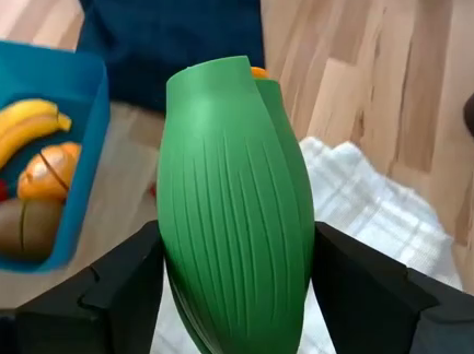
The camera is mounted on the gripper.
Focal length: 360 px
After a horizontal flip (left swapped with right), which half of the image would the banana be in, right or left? Right
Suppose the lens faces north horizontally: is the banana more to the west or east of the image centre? West
